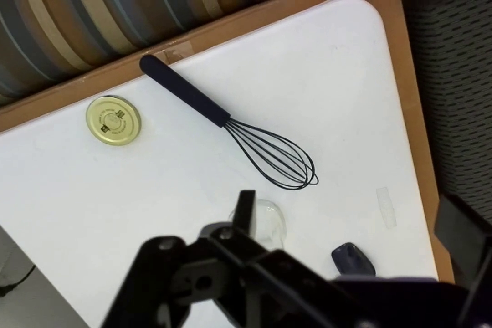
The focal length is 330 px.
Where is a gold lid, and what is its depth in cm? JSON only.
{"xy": [112, 114], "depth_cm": 43.1}
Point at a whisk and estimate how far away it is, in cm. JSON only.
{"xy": [280, 160], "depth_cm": 46.8}
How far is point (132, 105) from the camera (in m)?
0.432
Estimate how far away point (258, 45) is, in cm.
40.7
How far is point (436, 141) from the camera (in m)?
0.542
